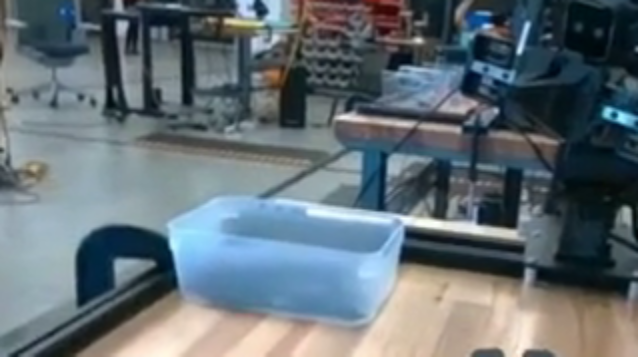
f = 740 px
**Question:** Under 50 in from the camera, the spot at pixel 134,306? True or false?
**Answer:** True

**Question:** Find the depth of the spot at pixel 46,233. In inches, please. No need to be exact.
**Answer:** Roughly 139 in

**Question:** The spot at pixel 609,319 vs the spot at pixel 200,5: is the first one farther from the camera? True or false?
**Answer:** False

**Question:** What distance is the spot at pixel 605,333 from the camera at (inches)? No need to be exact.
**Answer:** Roughly 24 in

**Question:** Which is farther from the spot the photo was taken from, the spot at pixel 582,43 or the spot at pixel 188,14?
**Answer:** The spot at pixel 188,14

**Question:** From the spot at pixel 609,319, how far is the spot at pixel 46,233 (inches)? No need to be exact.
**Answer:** Roughly 127 in

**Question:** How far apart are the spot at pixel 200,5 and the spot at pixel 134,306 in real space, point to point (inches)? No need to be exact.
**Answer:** Roughly 183 in

